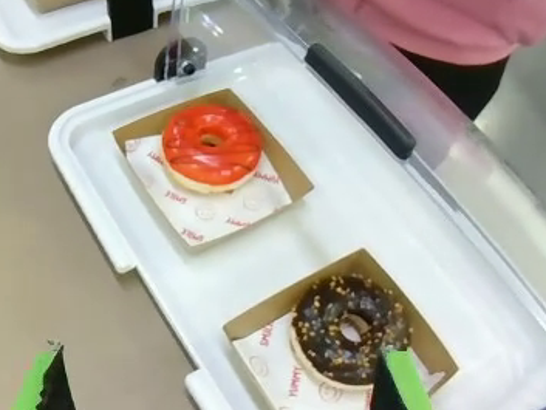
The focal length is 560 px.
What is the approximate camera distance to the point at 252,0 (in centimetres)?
39.1

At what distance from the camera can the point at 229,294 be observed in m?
0.453

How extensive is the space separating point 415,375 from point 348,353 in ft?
0.956

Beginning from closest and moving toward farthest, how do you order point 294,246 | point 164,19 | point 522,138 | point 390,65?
point 390,65
point 294,246
point 164,19
point 522,138

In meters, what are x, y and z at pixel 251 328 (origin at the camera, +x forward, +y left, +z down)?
(0.429, 0.016, 0.096)

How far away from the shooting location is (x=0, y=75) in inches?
21.79

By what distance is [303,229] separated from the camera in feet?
1.659

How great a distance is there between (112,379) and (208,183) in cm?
18.6

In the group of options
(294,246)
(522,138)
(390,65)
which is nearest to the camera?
(390,65)

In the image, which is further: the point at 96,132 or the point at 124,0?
the point at 124,0

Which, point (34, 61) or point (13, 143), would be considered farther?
point (34, 61)

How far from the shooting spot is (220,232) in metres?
0.486

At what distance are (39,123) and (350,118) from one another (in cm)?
32.6

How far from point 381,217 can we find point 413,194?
0.049m

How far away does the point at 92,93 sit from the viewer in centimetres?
55.9

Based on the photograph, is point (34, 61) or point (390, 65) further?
point (34, 61)

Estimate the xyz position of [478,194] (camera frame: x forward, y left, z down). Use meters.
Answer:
(0.319, -0.123, -0.006)

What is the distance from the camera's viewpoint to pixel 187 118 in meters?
0.509

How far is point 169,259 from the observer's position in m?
0.460

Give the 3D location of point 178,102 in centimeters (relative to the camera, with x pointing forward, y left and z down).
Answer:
(56.4, 9.6, -10.5)

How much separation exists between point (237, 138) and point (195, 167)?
4.9 cm

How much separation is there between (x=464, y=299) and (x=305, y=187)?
18.0cm

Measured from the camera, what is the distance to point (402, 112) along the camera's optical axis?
0.344 m
